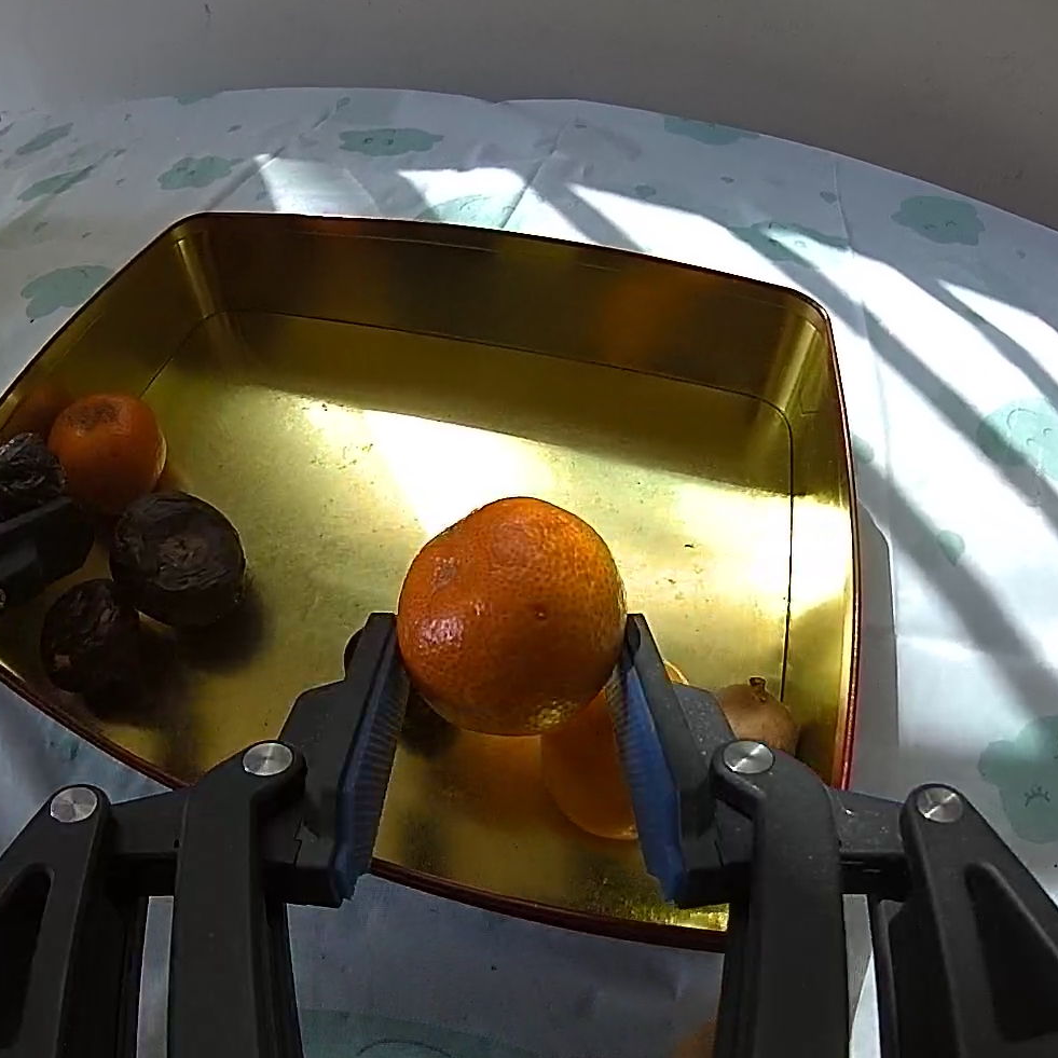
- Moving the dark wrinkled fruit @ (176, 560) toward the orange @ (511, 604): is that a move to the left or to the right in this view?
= right
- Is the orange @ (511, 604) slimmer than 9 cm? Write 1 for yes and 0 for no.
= 1
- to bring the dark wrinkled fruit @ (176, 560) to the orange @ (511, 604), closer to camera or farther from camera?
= closer
